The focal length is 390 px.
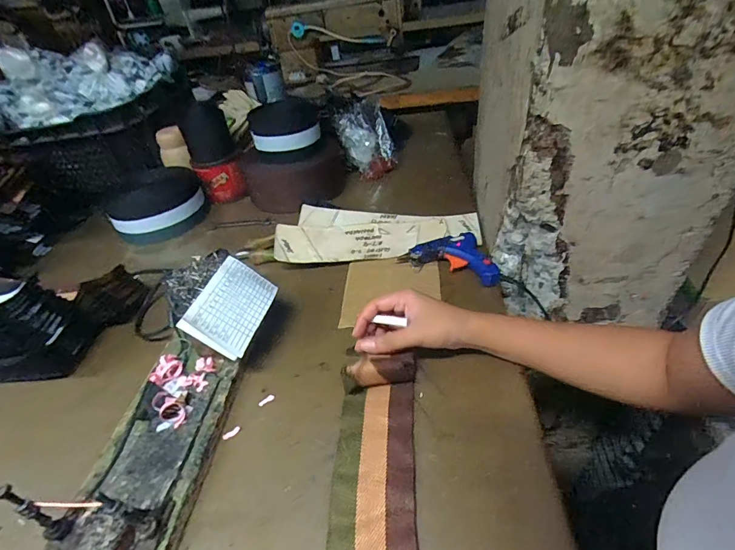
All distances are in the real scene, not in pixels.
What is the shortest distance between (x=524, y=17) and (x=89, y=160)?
83.1cm

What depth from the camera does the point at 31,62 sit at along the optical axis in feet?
2.646

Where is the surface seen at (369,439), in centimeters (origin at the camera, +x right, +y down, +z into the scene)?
(0.2, 16.2, 38.6)

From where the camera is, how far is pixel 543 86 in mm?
341

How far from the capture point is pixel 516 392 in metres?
0.408

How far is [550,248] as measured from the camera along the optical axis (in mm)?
460

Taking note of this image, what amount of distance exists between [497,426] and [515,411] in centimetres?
2.6

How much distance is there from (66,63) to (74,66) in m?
0.039

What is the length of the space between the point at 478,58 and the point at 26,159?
3.583 ft

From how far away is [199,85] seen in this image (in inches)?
49.97

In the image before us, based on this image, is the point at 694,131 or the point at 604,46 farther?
the point at 694,131

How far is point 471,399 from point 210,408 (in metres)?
0.276

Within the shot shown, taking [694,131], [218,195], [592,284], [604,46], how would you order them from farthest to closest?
1. [218,195]
2. [592,284]
3. [694,131]
4. [604,46]

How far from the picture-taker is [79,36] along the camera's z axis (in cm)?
137.8

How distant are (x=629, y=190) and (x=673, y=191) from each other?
4.0 centimetres

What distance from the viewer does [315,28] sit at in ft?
4.044

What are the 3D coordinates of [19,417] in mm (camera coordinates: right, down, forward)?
(-412, 168, 463)

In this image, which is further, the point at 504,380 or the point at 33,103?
the point at 33,103

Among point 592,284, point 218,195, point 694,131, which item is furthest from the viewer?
point 218,195

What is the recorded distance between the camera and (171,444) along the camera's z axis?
387 mm

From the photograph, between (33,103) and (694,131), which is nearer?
(694,131)

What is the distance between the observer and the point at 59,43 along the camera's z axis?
1.405 metres

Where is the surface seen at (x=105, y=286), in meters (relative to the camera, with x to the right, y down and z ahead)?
(-0.356, 0.015, 0.531)
